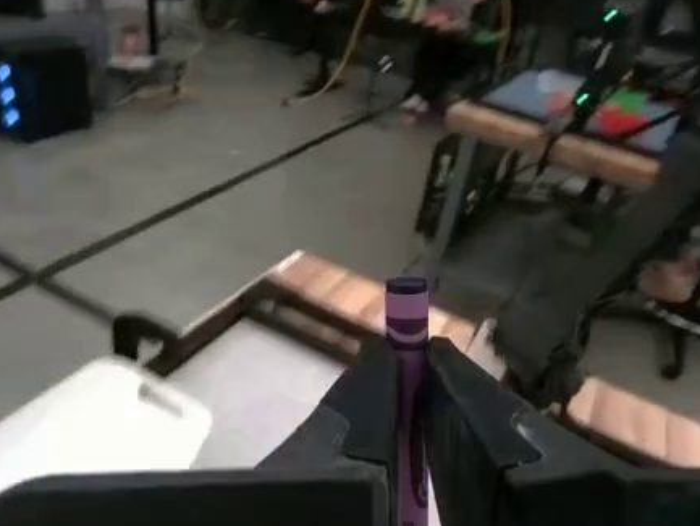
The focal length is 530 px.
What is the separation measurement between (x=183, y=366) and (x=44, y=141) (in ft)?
9.509

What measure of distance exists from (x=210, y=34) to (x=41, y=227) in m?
3.552

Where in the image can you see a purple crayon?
[404,381]

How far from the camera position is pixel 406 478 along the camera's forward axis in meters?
0.094

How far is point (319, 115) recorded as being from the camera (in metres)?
4.168

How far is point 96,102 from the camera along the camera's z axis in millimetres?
3320

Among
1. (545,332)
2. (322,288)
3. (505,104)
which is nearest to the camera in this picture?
(545,332)

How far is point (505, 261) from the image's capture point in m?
2.363

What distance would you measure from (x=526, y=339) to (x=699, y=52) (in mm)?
286

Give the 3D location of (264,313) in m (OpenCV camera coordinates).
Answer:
(-0.112, 0.066, 0.690)

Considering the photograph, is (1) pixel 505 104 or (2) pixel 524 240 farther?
(2) pixel 524 240

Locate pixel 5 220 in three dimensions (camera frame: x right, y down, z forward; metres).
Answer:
(-1.459, -0.177, 2.236)

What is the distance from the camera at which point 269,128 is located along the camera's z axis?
372.7cm

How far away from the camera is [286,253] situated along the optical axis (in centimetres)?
238.0

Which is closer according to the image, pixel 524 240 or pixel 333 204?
pixel 524 240

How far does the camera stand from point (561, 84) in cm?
208.4

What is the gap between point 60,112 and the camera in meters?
2.902

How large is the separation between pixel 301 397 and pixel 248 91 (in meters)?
4.182
